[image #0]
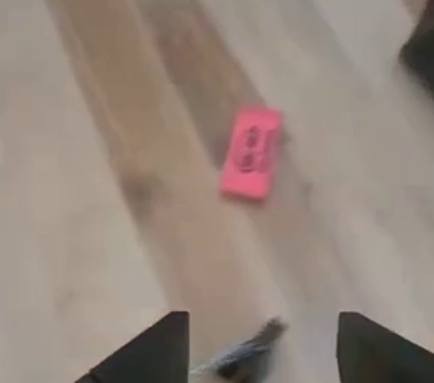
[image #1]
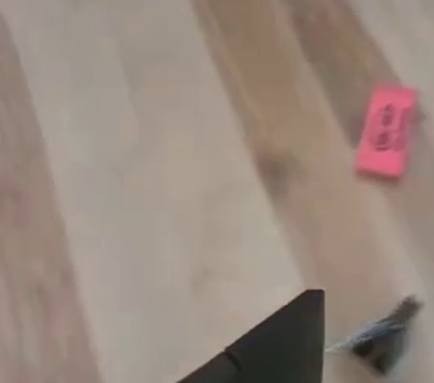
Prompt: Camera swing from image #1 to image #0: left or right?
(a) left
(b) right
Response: b

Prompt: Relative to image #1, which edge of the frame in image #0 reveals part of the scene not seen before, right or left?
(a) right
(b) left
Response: a

